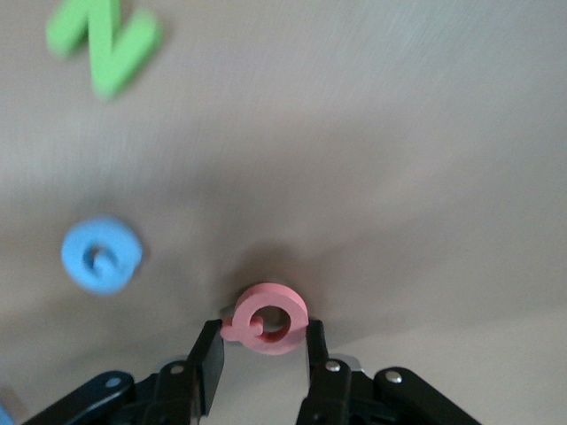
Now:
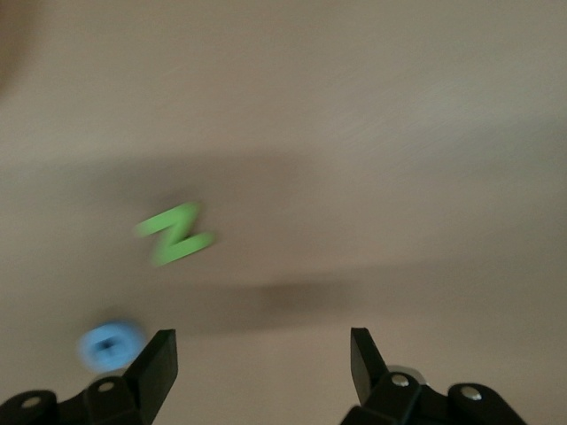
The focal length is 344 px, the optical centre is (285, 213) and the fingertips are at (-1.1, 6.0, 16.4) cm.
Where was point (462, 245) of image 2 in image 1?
out of view
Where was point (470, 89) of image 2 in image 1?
out of view
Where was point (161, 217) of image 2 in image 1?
[70, 5]
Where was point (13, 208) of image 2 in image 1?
out of view
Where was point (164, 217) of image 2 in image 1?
[73, 4]
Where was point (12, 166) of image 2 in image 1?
out of view
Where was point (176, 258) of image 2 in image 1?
[126, 74]
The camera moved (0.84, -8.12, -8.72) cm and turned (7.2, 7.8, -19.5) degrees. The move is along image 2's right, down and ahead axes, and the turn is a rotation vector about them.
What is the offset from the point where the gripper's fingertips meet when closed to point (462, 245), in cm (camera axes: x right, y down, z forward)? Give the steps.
Same point in image 1: out of view, so can't triangulate
Estimated depth ≈ 21.2 cm
Right of the camera = (x − centre x) × depth / focal length = (462 − 285) × 21.2 / 344 = 10.9 cm
Down from the camera = (y − centre y) × depth / focal length = (245 − 213) × 21.2 / 344 = 2.0 cm
From the fingertips = (right, down, depth) − fingertips = (10.9, 2.0, 21.2) − (-1.1, 6.0, 16.4) = (12.0, -4.0, 4.8) cm
Between the fingers? no
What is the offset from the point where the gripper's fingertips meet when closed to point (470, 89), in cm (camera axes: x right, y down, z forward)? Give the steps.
Same point in image 1: out of view, so can't triangulate
Estimated depth ≈ 19.7 cm
Right of the camera = (x − centre x) × depth / focal length = (470 − 285) × 19.7 / 344 = 10.6 cm
Down from the camera = (y − centre y) × depth / focal length = (89 − 213) × 19.7 / 344 = -7.1 cm
From the fingertips = (right, down, depth) − fingertips = (10.6, -7.1, 19.7) − (-1.1, 6.0, 16.4) = (11.7, -13.1, 3.3) cm
Between the fingers? no
